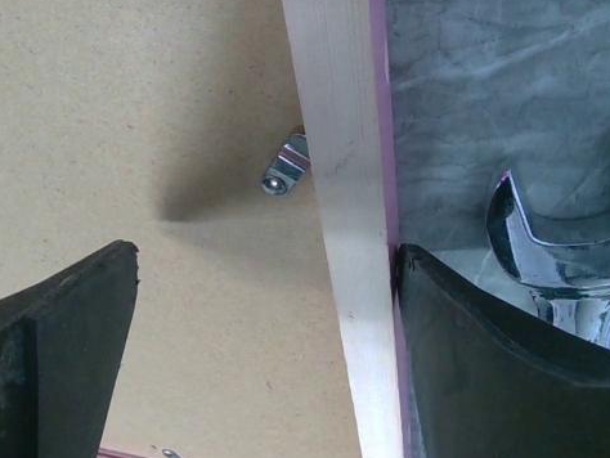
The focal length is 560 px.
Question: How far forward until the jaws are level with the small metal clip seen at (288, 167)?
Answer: roughly 0.014 metres

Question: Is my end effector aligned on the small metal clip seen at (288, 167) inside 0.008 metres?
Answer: no

